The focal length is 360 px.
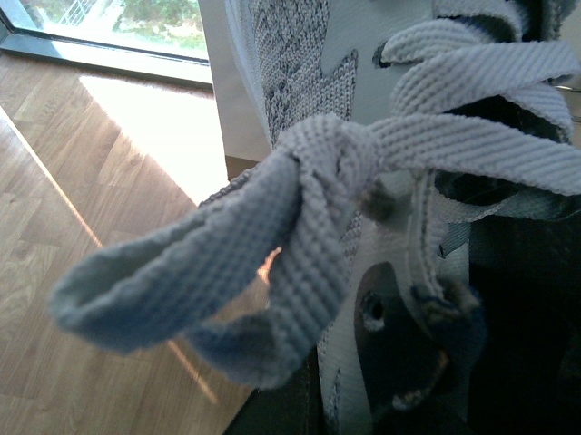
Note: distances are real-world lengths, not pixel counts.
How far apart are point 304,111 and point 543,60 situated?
5.1 centimetres

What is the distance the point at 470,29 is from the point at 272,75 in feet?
0.167

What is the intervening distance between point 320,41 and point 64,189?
37.74 inches

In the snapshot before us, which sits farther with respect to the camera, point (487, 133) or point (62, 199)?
point (62, 199)

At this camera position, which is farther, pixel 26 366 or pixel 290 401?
pixel 26 366

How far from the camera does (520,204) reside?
8.2 centimetres

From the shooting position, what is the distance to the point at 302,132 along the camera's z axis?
0.060 meters

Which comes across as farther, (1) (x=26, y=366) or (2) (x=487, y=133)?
(1) (x=26, y=366)

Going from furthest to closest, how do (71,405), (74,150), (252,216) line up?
1. (74,150)
2. (71,405)
3. (252,216)

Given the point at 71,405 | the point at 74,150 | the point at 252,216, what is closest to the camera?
the point at 252,216

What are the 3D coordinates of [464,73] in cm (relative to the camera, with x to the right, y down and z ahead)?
(3.1, -2.7, 6.5)

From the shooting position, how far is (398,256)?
0.212ft

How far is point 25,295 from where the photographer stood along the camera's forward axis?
75.0 cm

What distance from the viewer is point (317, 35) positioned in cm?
8.9

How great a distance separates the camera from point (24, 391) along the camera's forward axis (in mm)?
678

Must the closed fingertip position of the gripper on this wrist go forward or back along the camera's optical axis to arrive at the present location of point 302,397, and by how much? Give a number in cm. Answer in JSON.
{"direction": "back", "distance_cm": 4.0}

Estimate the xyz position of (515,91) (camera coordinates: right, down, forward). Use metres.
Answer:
(0.043, -0.025, 0.069)

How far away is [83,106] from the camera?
1.019 meters

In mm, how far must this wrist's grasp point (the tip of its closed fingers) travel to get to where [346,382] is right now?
34

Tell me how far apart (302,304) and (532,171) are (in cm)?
4.8

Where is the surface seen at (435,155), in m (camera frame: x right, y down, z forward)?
(0.025, -0.011, 0.062)

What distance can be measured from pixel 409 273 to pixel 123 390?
0.778 m

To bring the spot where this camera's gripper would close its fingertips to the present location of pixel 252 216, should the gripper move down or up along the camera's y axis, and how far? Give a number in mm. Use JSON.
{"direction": "up", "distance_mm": 22}

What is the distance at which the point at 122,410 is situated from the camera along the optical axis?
2.209 feet

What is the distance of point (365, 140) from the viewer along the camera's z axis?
6.1 centimetres

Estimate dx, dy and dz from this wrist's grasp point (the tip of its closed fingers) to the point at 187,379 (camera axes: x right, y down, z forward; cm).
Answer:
(-20.9, 28.4, 60.0)

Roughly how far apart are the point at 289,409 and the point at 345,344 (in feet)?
0.062
